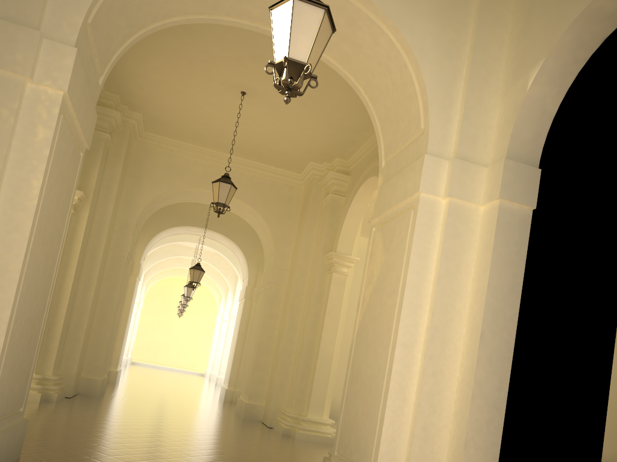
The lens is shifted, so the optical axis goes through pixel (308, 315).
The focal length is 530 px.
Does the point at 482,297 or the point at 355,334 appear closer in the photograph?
the point at 482,297

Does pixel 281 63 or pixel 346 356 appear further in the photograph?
pixel 346 356

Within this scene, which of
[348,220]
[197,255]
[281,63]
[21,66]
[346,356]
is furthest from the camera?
[197,255]

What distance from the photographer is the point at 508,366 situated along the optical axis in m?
5.36

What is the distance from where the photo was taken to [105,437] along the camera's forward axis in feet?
25.7

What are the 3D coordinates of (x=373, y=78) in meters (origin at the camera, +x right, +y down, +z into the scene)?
(0.81, -2.96, 6.58)

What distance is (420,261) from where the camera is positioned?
18.4 ft

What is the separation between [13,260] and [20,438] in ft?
6.97

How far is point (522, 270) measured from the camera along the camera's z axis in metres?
5.47

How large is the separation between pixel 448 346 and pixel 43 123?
442cm

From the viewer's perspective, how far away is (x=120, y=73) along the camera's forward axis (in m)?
10.4

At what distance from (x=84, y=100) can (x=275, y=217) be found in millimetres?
8683

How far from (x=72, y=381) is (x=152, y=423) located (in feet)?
8.99

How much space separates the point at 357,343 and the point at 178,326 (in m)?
34.1

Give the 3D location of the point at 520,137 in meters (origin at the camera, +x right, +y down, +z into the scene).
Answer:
(2.21, -1.86, 5.52)

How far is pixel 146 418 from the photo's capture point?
10441 millimetres

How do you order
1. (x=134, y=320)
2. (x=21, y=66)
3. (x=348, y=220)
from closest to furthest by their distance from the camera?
(x=21, y=66) → (x=348, y=220) → (x=134, y=320)

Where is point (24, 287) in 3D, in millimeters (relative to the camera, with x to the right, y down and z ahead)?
(-2590, -254, 4810)

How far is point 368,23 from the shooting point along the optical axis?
5.94 m

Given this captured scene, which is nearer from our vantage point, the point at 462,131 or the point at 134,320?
the point at 462,131

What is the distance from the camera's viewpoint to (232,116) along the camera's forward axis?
11.4 m

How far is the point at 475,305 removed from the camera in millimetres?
5484

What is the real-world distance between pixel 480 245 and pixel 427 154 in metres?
1.14
